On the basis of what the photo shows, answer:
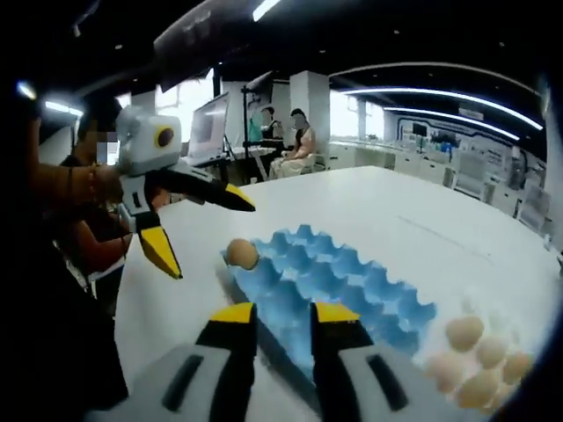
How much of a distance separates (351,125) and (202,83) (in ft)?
14.60

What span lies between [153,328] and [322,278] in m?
0.21

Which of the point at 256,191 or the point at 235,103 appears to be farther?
the point at 235,103

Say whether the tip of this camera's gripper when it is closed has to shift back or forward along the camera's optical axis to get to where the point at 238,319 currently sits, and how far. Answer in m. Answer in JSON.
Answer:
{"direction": "back", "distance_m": 0.046}

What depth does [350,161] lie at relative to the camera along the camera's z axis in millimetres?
2994

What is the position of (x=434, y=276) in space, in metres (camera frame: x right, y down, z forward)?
(0.231, 0.090, 0.204)

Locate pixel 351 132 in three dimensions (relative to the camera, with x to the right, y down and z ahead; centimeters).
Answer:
(212.8, -270.8, 513.9)

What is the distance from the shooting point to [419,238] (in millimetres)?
298

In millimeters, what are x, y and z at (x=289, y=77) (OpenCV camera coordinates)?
(155, -3800, 3965)

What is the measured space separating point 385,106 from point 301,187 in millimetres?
6791

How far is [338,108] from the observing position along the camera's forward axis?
4.76 metres

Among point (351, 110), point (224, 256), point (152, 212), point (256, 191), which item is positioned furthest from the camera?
point (351, 110)

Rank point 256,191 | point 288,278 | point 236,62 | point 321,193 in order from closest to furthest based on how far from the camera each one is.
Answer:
point 288,278 → point 321,193 → point 256,191 → point 236,62

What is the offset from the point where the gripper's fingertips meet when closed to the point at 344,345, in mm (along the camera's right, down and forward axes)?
(15, 0, -65)

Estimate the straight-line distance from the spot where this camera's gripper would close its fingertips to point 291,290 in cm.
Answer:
5.2

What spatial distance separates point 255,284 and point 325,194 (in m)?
0.40

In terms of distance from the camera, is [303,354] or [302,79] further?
[302,79]

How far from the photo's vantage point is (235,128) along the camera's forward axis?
13.513ft

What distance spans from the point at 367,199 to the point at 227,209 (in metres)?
0.39

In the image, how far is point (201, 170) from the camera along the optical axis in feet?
0.78

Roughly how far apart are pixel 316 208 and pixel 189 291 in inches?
13.24

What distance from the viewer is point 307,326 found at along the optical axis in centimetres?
14.1

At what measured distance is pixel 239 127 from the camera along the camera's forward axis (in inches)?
162.76

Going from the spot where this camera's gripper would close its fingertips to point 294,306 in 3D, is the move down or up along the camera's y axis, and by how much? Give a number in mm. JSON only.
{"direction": "down", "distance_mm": 32}

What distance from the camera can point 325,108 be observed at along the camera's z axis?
3.96 meters

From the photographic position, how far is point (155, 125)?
142 mm
